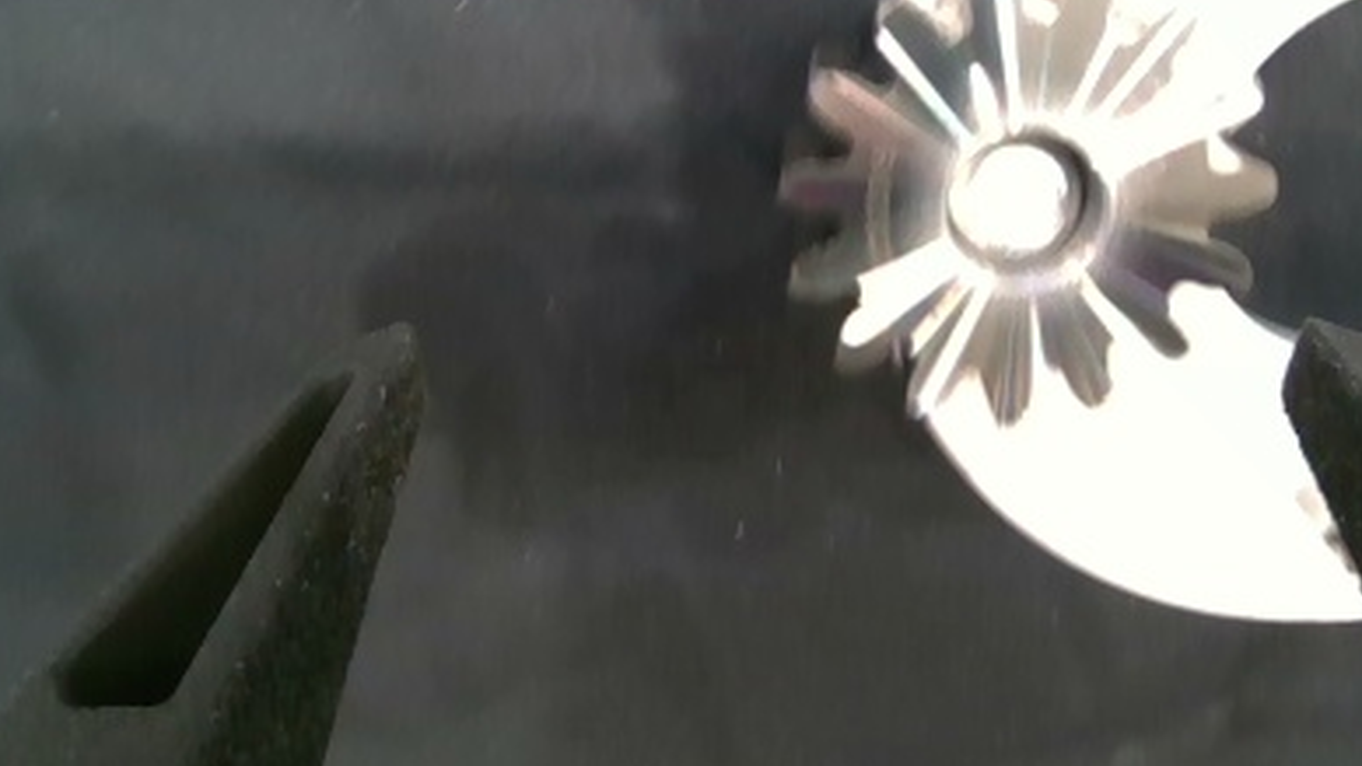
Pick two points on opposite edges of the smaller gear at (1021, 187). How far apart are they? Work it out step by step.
Physical size ≈ 4.8 cm
Edge pixels: (847, 362), (1191, 18)
Size in pixels = √((1191 − 847)² + (362 − 18)²) = 486 px
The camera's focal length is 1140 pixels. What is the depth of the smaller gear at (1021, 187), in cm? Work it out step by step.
Depth = focal length × physical size ÷ size in pixels = 1140 × 4.8 ÷ 486 = 11.3 cm
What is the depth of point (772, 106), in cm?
15.2
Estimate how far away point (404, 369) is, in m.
0.118
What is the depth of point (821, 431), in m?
0.174
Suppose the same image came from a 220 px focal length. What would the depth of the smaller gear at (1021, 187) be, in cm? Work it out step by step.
Depth = focal length × physical size ÷ size in pixels = 220 × 4.8 ÷ 486 = 2.2 cm
